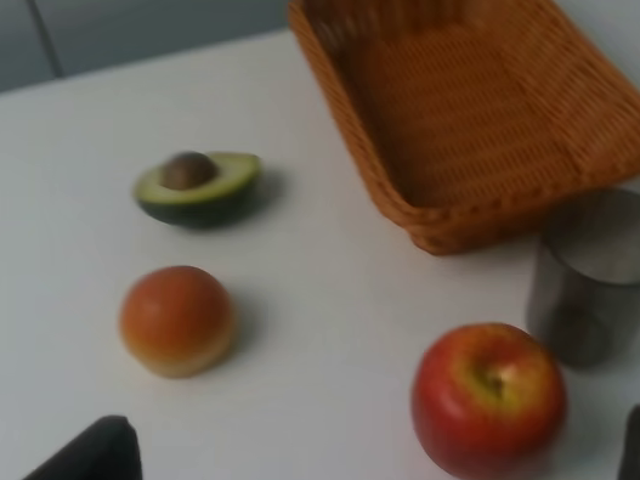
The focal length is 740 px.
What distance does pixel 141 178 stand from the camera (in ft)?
1.71

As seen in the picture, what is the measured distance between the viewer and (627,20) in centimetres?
67.7

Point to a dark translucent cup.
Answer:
(601,275)

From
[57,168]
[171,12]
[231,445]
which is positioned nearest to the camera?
[231,445]

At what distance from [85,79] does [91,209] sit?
167mm

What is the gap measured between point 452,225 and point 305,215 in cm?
13.7

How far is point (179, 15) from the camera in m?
0.72

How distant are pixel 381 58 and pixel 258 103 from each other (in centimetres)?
11.2

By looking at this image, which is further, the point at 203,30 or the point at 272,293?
the point at 203,30

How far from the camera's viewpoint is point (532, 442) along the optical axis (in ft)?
1.17

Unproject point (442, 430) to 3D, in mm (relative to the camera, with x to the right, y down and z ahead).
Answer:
(61, 95, 364)

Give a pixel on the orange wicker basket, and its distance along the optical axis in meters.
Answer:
(638, 123), 0.488 meters

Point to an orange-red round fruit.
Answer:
(177, 318)

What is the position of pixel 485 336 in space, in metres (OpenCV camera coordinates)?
(0.085, 0.050, 0.378)

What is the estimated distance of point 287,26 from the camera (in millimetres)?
751

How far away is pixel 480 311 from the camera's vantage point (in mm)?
474

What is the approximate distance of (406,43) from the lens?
642 mm

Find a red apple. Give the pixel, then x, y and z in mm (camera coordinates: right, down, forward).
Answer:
[488,399], at (82, 78, 358)

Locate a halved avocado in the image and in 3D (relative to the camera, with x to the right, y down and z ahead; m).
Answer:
[197,185], at (-0.084, -0.037, 0.508)

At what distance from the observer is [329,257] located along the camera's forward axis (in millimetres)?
512

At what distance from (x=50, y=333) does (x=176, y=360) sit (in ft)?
0.33

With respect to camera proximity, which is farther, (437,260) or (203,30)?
(203,30)
